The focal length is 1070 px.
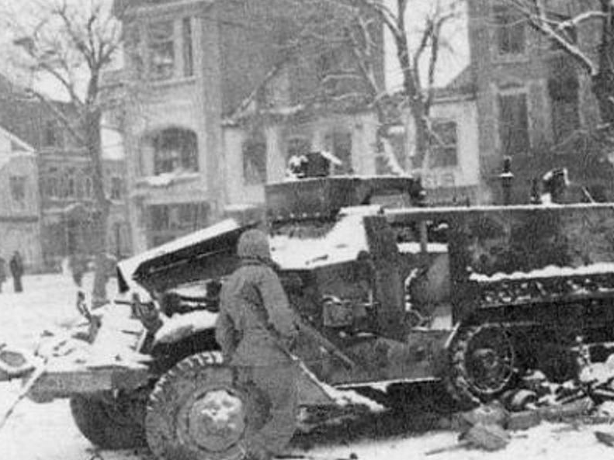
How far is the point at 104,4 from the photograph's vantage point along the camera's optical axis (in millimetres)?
31101

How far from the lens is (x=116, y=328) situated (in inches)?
350

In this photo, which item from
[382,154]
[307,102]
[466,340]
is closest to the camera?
[466,340]

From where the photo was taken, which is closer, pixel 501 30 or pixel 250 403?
pixel 250 403

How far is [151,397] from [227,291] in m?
1.08

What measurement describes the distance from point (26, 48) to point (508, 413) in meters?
25.0

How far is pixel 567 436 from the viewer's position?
8692 millimetres

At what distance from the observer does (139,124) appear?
38.1 metres

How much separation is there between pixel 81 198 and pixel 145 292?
46.8 metres

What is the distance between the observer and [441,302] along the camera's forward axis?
961cm

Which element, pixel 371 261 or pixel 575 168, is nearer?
pixel 371 261

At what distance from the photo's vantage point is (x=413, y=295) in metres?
9.51

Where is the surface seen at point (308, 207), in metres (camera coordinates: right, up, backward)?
(0.02, 0.21, -10.10)

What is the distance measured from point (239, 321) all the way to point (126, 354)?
55.0 inches

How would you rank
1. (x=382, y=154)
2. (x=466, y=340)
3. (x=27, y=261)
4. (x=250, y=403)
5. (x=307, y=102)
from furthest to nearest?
(x=27, y=261) → (x=307, y=102) → (x=382, y=154) → (x=466, y=340) → (x=250, y=403)

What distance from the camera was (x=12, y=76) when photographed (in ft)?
119

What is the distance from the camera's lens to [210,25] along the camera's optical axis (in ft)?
120

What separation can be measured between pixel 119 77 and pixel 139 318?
31554mm

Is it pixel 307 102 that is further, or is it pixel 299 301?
pixel 307 102

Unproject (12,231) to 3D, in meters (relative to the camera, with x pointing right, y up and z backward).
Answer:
(-13.67, -0.08, -50.57)

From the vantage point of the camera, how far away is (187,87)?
122 feet

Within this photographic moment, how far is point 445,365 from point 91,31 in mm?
23558

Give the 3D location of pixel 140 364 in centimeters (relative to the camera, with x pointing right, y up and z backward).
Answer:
(-126, -102, -813)
